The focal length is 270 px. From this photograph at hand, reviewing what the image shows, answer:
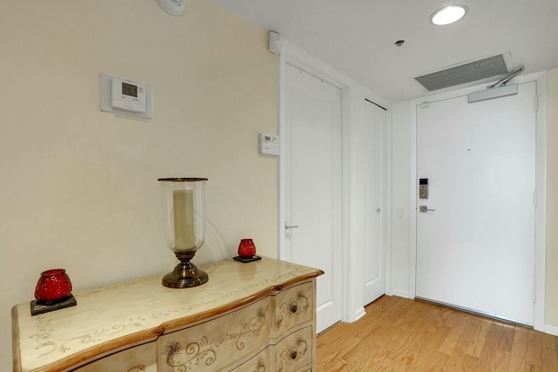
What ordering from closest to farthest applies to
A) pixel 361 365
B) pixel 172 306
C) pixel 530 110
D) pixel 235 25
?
pixel 172 306 < pixel 235 25 < pixel 361 365 < pixel 530 110

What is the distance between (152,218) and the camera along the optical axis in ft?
3.96

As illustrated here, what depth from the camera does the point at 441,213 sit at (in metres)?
2.89

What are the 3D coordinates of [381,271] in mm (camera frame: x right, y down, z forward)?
(1193, 997, 3162)

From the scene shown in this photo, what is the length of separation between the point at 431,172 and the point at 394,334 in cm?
169

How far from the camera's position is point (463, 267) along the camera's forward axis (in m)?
2.77

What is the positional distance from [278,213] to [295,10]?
1.21 metres

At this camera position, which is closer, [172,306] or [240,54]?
[172,306]

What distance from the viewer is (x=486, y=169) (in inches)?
104

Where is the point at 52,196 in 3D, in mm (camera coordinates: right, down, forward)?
(-803, 36, 962)

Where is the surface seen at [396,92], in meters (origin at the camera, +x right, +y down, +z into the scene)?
(1.24, -0.99, 2.86)

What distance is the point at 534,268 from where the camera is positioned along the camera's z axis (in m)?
2.41

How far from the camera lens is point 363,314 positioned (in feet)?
8.77

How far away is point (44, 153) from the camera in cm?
94

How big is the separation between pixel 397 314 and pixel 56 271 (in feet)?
9.36

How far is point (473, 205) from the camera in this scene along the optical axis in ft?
8.89

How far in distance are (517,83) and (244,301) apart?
3051 mm

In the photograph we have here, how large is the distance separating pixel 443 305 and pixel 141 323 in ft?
10.3

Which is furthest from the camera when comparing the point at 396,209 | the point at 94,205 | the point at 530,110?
the point at 396,209

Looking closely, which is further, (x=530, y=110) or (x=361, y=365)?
(x=530, y=110)

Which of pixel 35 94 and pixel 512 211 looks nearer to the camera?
pixel 35 94

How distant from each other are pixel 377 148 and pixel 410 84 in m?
0.73

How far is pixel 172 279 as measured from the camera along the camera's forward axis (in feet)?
3.40
